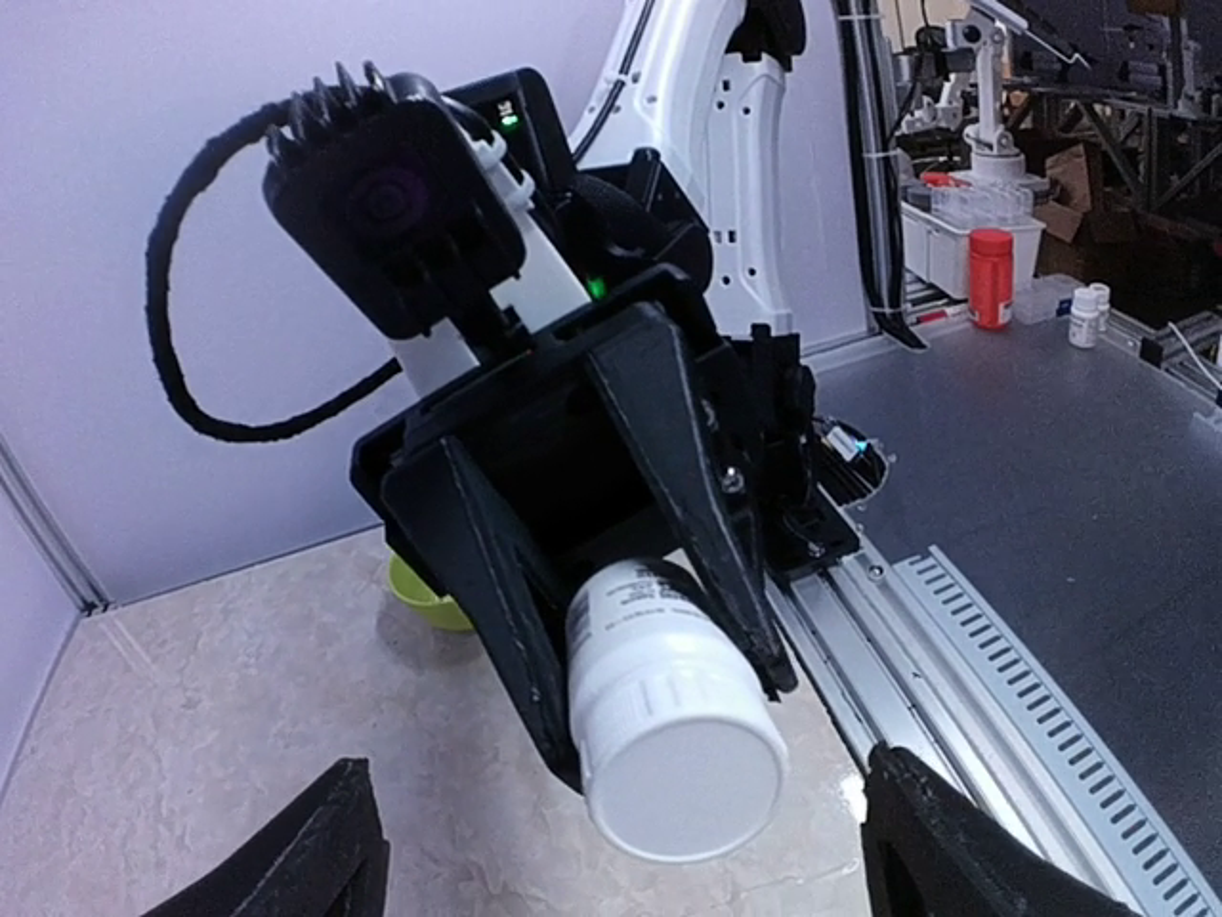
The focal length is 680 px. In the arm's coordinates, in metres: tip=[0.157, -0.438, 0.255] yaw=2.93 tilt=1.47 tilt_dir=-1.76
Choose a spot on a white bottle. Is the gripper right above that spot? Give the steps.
White bottle: pixel (680, 746)
Where the gripper would land: (621, 793)
Gap right in the image ≈ 0.012 m
Gap up in the image ≈ -0.002 m
Image right, in the arm's axes = (cos(yaw), sin(yaw)) = (cos(2.93), sin(2.93)) = (-0.978, 0.210)
Image up, in the arm's axes = (-sin(yaw), cos(yaw)) = (-0.210, -0.978)
Move = gap right × image right + gap up × image up = 0.012 × (-0.978, 0.210) + (-0.002) × (-0.210, -0.978) = (-0.011, 0.004) m
Goal = tip + move = (0.157, -0.438) + (-0.011, 0.004) = (0.146, -0.434) m
Distance to move = √((-0.011)² + 0.004²) = 0.012 m
Lined up (within 0.02 m)? 0.012 < 0.02, so yes
